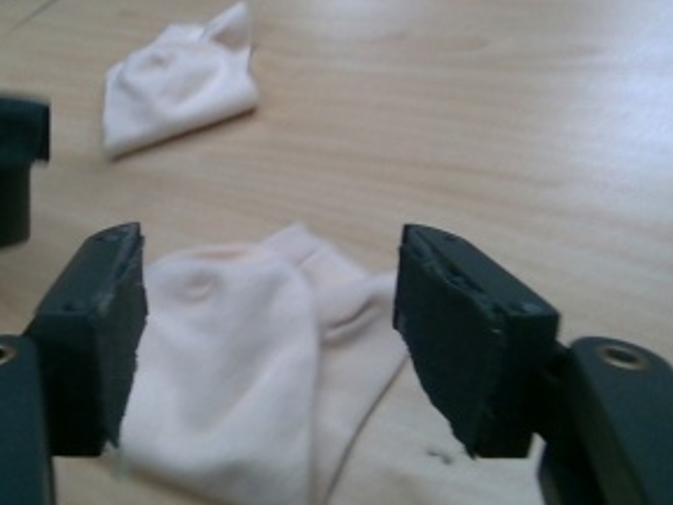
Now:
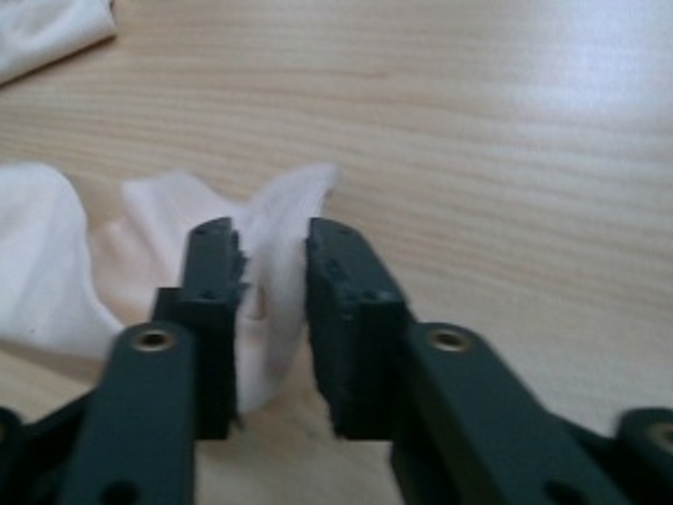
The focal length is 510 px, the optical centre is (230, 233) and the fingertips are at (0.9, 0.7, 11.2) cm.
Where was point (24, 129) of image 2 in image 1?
[170, 199]
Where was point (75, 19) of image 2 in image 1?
[220, 90]
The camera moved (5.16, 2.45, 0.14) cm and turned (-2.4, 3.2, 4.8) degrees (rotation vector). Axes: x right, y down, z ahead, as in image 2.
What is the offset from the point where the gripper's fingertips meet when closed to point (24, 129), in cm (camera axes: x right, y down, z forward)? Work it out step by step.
Match in image 1: (170, 199)
Lens distortion: small
With the camera's turn undone = (170, 199) rotated by (2.4, -3.2, -4.8) degrees = (137, 184)
Parallax in x = 137 - 24 = 113 px
Pixels from centre = 137 - 230 = -93 px
Depth = (focal length × move right - pixels from centre × move ahead) / parallax = (510 × 5.16 - (-93) × 0.14) / 113 = (2631.6 - (-13.02)) / 113 = 2644.62 / 113 = 23.4 cm
Right of the camera = (x - centre x) × depth / focal length = (24 - 230) × 23.4 / 510 = -9.5 cm
Down from the camera = (y - centre y) × depth / focal length = (129 - 233) × 23.4 / 510 = -4.8 cm
From the fingertips = (right, down, depth) - fingertips = (-9.5, -4.8, 23.4) - (0.9, 0.7, 11.2) = (-10.4, -5.5, 12.2) cm
If I closed now, would that point be between the fingertips? no
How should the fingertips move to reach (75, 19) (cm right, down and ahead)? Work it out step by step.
Match in image 1: (220, 90)
Lens distortion: small
With the camera's turn undone = (220, 90) rotated by (2.4, -3.2, -4.8) degrees = (178, 69)
Parallax in x = 178 - 75 = 103 px
Pixels from centre = 178 - 230 = -52 px
Depth = (focal length × move right - pixels from centre × move ahead) / parallax = (510 × 5.16 - (-52) × 0.14) / 103 = (2631.6 - (-7.28)) / 103 = 2638.88 / 103 = 25.6 cm
Right of the camera = (x - centre x) × depth / focal length = (75 - 230) × 25.6 / 510 = -7.8 cm
Down from the camera = (y - centre y) × depth / focal length = (19 - 233) × 25.6 / 510 = -10.7 cm
From the fingertips = (right, down, depth) - fingertips = (-7.8, -10.7, 25.6) - (0.9, 0.7, 11.2) = (-8.7, -11.4, 14.4) cm
If I closed now, would that point be between the fingertips? no
